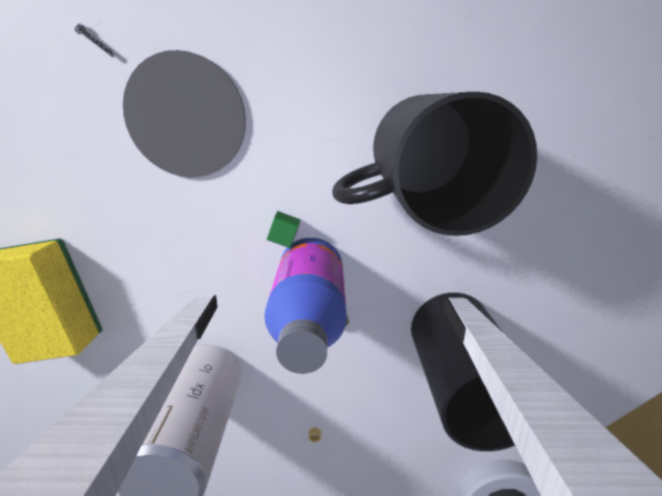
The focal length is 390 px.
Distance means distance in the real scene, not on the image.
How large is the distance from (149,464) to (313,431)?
183mm

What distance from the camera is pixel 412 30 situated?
0.902ft

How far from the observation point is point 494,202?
23.2cm

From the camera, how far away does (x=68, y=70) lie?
0.284 m

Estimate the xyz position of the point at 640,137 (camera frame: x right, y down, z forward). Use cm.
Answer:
(24.3, -8.6, 30.2)

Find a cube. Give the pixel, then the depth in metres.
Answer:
(283, 229), 0.306 metres

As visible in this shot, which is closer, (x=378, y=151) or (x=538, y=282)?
(x=378, y=151)

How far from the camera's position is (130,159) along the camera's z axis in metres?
0.307

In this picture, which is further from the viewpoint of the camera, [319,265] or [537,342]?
[537,342]

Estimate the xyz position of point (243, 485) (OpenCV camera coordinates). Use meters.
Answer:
(-0.099, 0.270, 0.438)

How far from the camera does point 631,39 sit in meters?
0.277

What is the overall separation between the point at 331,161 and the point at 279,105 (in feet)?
0.189

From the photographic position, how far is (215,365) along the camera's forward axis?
0.344m

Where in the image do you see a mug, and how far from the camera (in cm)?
(449, 161), 30.4 cm

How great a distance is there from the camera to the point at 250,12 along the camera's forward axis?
271 mm

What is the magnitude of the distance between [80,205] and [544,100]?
379mm

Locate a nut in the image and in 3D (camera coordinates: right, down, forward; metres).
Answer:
(314, 437), at (-0.017, 0.201, 0.408)

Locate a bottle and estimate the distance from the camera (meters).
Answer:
(306,305), 0.239 meters

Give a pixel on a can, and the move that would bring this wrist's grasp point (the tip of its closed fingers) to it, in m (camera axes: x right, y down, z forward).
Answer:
(187, 428), offset (-0.103, 0.106, 0.102)

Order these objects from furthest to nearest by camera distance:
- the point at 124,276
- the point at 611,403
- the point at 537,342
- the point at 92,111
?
the point at 611,403
the point at 537,342
the point at 124,276
the point at 92,111

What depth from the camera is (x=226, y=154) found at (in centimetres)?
30.2

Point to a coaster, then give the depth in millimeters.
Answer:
(184, 114), 291 millimeters

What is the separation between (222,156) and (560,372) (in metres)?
0.377
